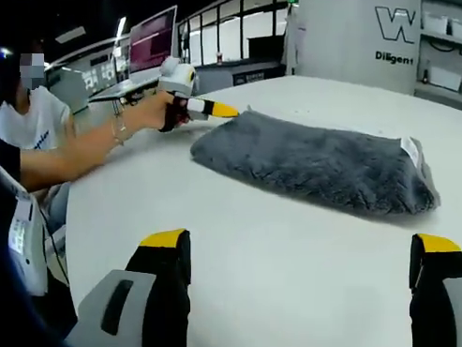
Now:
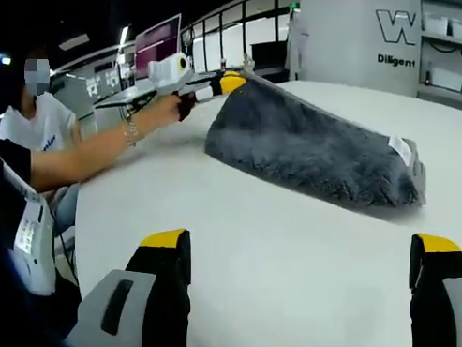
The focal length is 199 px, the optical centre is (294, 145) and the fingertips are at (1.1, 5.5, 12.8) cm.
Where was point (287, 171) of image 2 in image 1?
[293, 181]
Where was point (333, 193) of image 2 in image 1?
[347, 203]
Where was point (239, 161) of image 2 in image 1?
[235, 169]
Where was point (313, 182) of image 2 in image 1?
[324, 192]
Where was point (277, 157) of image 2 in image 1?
[279, 164]
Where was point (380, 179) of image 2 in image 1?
[396, 186]
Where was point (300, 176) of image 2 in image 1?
[309, 186]
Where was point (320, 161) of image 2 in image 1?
[328, 167]
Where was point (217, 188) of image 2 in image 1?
[211, 192]
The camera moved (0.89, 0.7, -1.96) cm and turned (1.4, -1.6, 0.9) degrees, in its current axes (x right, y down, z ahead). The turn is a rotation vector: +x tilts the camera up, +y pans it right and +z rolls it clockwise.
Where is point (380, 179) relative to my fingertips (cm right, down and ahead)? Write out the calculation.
In image 1: (396, 186)
Lens distortion: too large to triangulate
Depth by eye ≈ 22.0 cm
Right of the camera ≈ 10.2 cm
Down from the camera ≈ 4.1 cm
From the fingertips = (right, down, depth) - fingertips = (10.2, 4.1, 22.0) - (1.1, 5.5, 12.8) = (9.1, -1.4, 9.2) cm
Between the fingers? no
